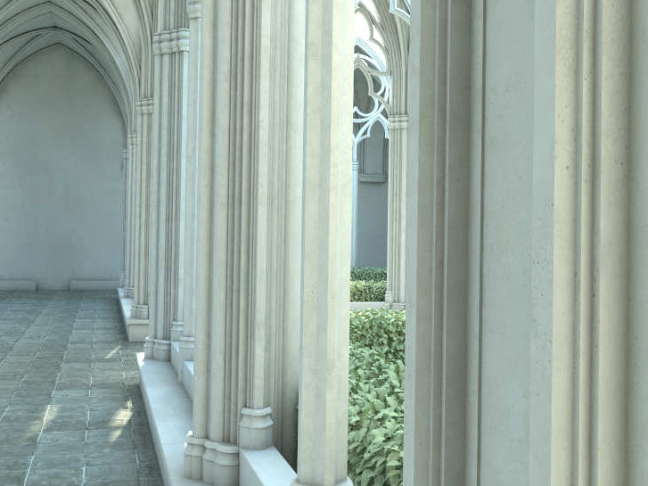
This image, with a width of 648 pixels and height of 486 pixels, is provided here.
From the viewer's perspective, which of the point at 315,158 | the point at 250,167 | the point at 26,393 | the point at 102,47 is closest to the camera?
the point at 315,158

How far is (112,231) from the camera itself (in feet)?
84.0

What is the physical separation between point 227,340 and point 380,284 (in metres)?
10.7

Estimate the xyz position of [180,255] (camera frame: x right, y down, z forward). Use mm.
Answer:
(-1593, 138, 8825)

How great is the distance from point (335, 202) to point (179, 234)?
6.04m

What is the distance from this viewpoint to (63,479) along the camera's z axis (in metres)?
5.72

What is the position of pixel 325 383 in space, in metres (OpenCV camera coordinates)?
(0.01, 0.53, 3.02)

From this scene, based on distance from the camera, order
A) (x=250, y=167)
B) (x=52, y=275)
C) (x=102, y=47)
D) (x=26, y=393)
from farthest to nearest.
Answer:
(x=52, y=275) → (x=102, y=47) → (x=26, y=393) → (x=250, y=167)

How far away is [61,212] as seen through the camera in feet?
82.6

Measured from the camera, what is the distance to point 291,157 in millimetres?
4637

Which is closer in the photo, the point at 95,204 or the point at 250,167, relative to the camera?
the point at 250,167

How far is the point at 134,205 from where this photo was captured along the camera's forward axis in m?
17.9

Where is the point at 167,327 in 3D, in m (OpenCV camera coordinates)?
(-1.77, 0.95, 8.97)

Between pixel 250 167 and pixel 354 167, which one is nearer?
pixel 250 167

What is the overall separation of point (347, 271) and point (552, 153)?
87.7 inches

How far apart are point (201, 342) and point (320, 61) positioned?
2.12 metres

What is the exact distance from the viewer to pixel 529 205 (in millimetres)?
1101

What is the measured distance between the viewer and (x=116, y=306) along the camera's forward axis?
64.5ft

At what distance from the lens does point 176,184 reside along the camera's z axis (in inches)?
350

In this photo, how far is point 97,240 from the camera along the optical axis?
25489 millimetres

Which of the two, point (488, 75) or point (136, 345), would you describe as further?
point (136, 345)

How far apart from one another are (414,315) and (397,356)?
755 centimetres

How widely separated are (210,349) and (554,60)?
3.91 m
